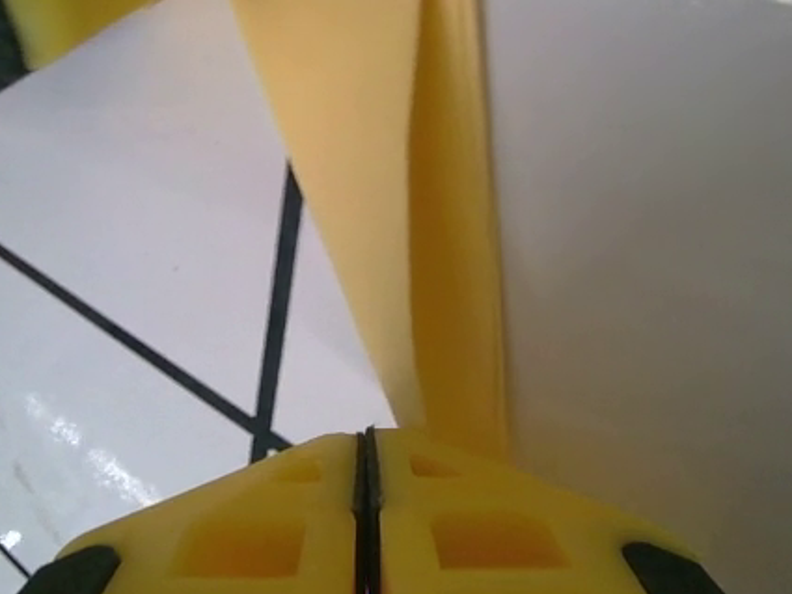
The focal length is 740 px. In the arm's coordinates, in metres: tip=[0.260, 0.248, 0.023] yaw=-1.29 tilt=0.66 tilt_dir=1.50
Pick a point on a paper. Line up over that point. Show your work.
Paper: pixel (401, 153)
Going straight down, the gripper lands at: (414, 429)
Gap right in the picture: about -0.001 m
Gap up in the picture: about 0.039 m
Picture right, in the arm's axes = (cos(yaw), sin(yaw)) = (cos(-1.29), sin(-1.29)) = (0.277, -0.961)
Picture up, in the arm's axes = (-sin(yaw), cos(yaw)) = (0.961, 0.277)
Move = gap right * picture right + gap up * picture up = -0.001 * (0.277, -0.961) + 0.039 * (0.961, 0.277) = (0.037, 0.012) m
Target = tip + move = (0.260, 0.248) + (0.037, 0.012) = (0.297, 0.260) m
Distance to move = sqrt(0.037^2 + 0.012^2) = 0.039 m
Lined up to begin with (within 0.02 m)? 0.039 >= 0.02, so no
